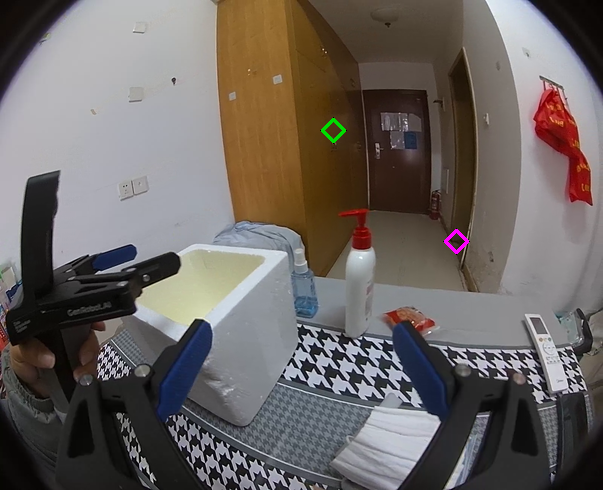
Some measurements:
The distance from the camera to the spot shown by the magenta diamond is 7.6 ft.
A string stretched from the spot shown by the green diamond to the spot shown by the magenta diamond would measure 6.2 ft.
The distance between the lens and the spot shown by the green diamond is 5.9 ft.
